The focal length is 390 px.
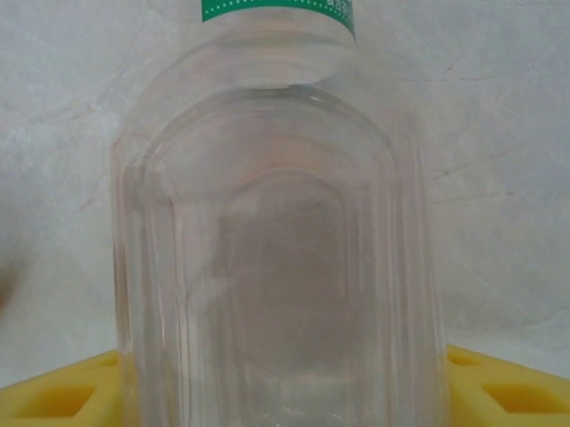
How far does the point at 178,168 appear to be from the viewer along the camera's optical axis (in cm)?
12.0

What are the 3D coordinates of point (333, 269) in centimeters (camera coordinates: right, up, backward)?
(1.4, -1.7, -11.6)

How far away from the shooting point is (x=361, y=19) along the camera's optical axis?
12.3 centimetres

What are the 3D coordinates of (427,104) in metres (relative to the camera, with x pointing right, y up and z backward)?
(0.044, 0.033, -0.119)

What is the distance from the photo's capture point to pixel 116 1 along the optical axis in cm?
12.9

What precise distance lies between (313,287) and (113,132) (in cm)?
8.1

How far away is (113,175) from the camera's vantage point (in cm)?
12.5

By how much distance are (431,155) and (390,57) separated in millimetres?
33

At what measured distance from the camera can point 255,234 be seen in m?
0.12

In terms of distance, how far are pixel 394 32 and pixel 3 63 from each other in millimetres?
130

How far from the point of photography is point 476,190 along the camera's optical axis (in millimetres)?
117

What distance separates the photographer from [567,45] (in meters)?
0.12

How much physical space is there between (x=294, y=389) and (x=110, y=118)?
0.10m

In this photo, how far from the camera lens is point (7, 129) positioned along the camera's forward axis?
129 mm
